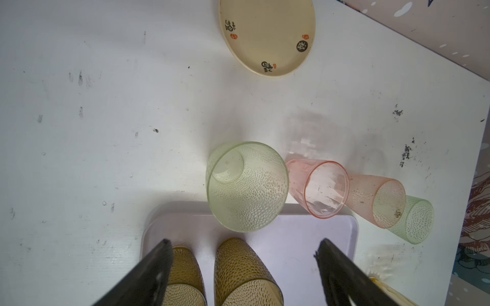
Tell me if the cream plate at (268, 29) is further right than the fingers. Answer: yes
Give the along-axis distance from the fingertip plane to the cream plate. (Unit: mm) A rough figure will do. Answer: approximately 249 millimeters
From the gripper's perspective, how far above or below its aim is the cream plate, in mm? A rough figure will do. Answer: up: 123 millimeters
